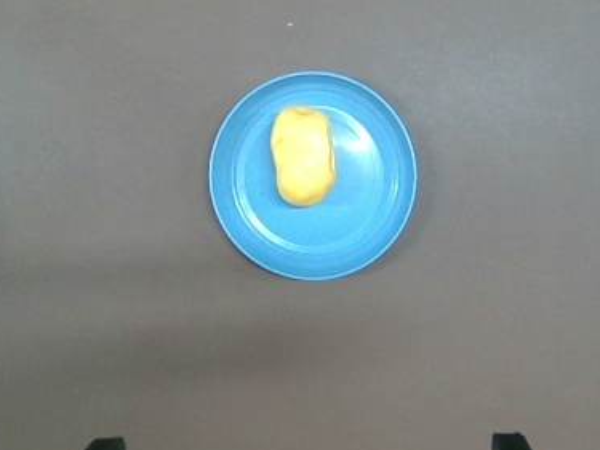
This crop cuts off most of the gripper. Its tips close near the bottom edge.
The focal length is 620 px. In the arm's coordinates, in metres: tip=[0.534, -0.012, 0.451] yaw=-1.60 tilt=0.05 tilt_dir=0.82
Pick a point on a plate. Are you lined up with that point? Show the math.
Plate: at (327, 241)
Going straight down, the gripper lands at: (352, 244)
Offset right in the image ≈ -0.024 m
Offset up in the image ≈ 0.003 m
Image right, in the arm's axes = (cos(yaw), sin(yaw)) = (cos(-1.60), sin(-1.60)) = (-0.029, -1.000)
Image up, in the arm's axes = (-sin(yaw), cos(yaw)) = (1.000, -0.029)
Move = offset right * image right + offset up * image up = -0.024 * (-0.029, -1.000) + 0.003 * (1.000, -0.029) = (0.004, 0.024) m
Target = tip + move = (0.534, -0.012) + (0.004, 0.024) = (0.538, 0.012) m
Distance to move = sqrt(0.004^2 + 0.024^2) = 0.024 m
Lined up (within 0.02 m)? 0.024 >= 0.02, so no
